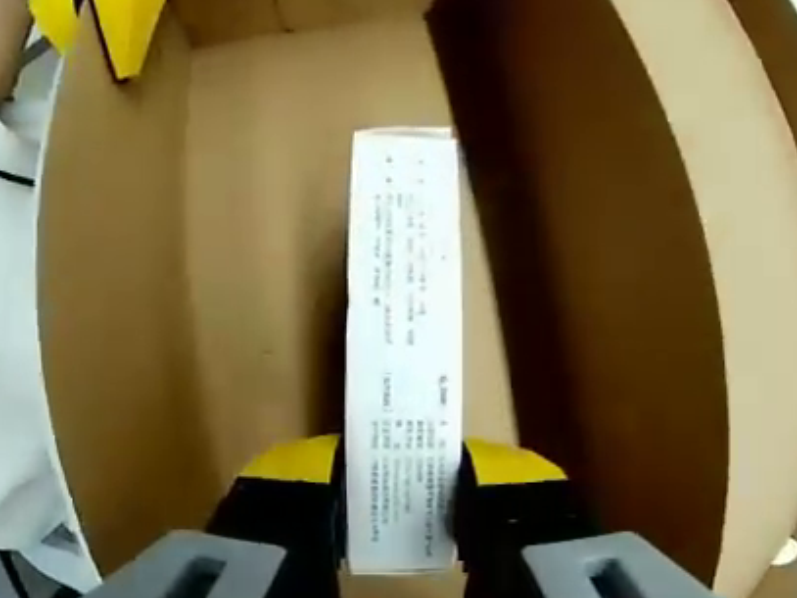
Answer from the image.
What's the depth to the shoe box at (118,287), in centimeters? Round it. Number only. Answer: 11
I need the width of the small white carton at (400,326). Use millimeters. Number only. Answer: 27
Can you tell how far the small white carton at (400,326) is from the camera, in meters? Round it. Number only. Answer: 0.10
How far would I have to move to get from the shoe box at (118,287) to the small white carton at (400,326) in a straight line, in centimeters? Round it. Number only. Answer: 9
